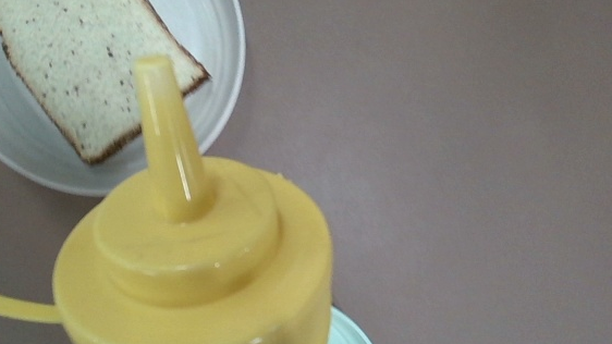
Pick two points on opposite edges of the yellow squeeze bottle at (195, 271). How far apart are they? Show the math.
Real size ~ 5.6 cm
Edge pixels: (55, 269), (330, 274)
Size in pixels = sqrt((330 - 55)**2 + (274 - 269)**2) = 275 px
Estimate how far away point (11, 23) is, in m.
0.275
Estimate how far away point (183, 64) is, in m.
0.286
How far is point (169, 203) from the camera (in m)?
0.083
